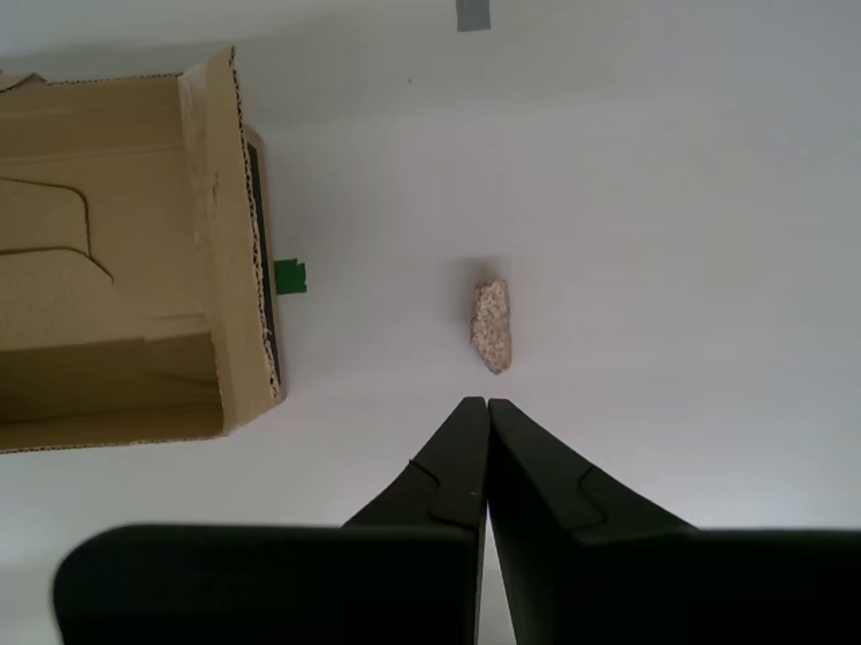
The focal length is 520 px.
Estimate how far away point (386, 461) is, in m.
0.395
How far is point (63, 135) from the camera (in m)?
0.354
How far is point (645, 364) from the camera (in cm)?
39.1
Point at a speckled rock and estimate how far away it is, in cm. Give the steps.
Location: (491, 329)
Edges: (487, 281), (493, 371)
Apparent size = sqrt((493 - 487)^2 + (371 - 281)^2) = 90 px
Real size ≈ 6.5 cm
Depth = focal length * real size / apparent size = 520 * 6.5 / 90 = 37.6 cm
